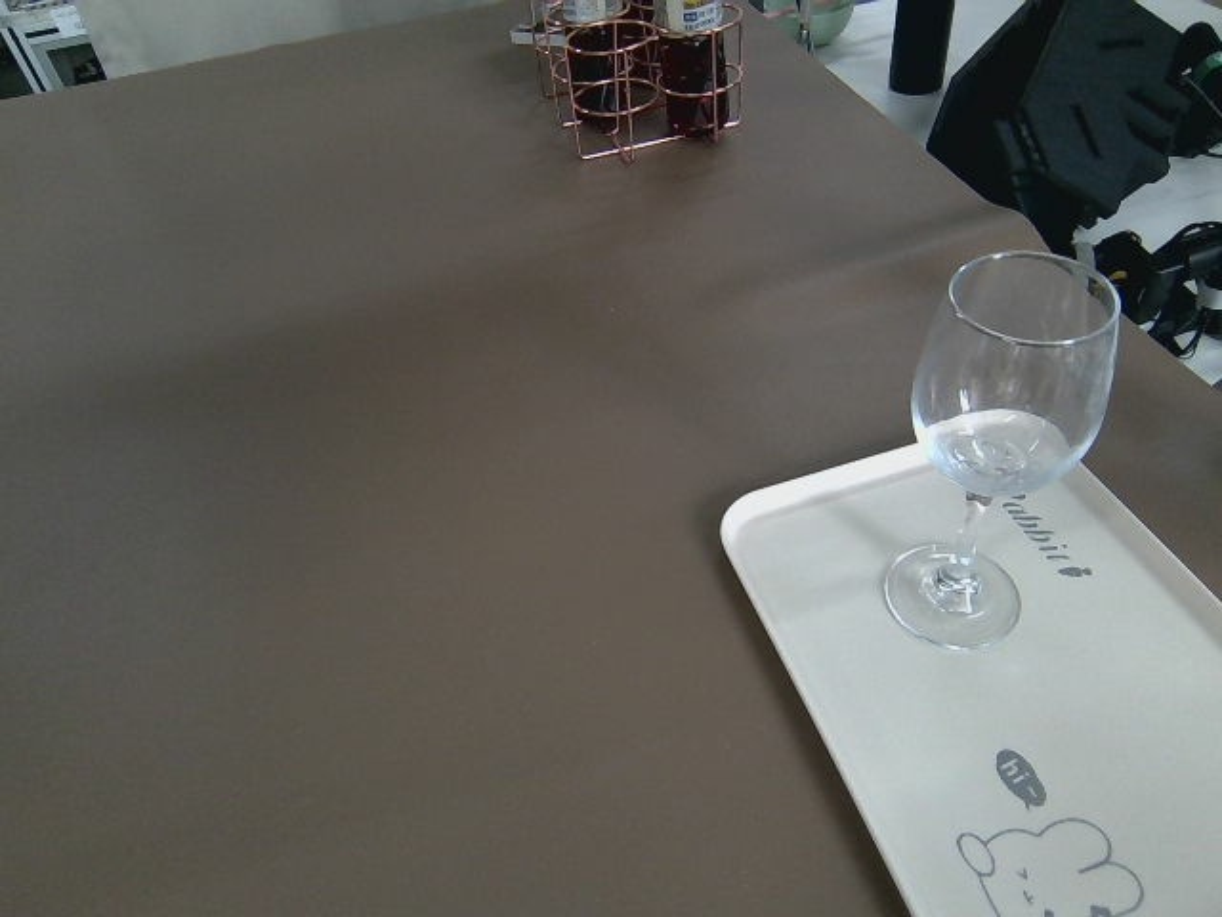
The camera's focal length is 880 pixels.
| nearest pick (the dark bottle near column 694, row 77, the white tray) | the white tray |
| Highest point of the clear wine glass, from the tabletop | 0.198 m |
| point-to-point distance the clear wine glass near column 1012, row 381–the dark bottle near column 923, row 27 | 0.962 m |
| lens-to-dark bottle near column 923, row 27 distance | 1.121 m |
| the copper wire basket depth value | 0.934 m |
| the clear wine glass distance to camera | 0.345 m |
